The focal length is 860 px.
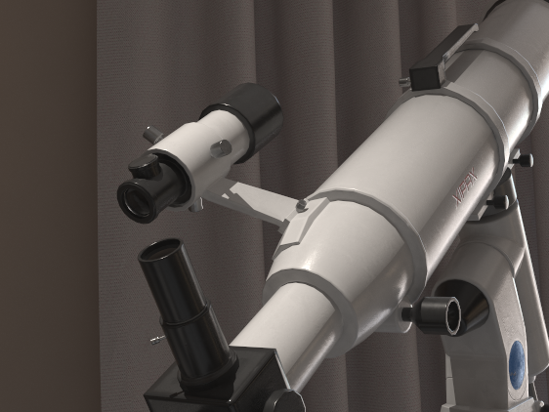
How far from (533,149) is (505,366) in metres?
0.75

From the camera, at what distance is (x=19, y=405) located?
1335 mm

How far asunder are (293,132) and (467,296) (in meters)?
0.67

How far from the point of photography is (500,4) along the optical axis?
870 mm

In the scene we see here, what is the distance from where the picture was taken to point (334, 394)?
1259 mm

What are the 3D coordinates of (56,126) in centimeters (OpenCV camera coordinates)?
(-33, -12, 136)

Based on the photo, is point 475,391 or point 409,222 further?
point 475,391

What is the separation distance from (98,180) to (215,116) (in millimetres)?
745

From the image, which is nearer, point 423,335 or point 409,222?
point 409,222

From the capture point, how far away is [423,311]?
0.53 meters

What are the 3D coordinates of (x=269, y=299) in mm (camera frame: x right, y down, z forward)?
(-3, 56, 529)

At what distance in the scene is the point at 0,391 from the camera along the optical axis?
133 cm

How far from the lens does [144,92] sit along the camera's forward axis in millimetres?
1289

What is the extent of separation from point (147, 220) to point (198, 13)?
0.87m

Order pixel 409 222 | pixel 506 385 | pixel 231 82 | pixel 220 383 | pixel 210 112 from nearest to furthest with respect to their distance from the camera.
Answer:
pixel 220 383 < pixel 409 222 < pixel 210 112 < pixel 506 385 < pixel 231 82

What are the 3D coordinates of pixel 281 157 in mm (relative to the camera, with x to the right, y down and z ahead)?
(12, -76, 1360)

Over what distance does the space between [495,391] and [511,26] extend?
1.10 feet

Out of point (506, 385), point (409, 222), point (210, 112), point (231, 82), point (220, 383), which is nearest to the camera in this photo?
point (220, 383)

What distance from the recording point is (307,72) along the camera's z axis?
1297 millimetres

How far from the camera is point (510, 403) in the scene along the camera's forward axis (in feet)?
2.36

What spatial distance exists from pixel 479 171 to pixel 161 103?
76 cm

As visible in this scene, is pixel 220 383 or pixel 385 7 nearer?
pixel 220 383

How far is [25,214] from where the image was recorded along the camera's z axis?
4.42ft
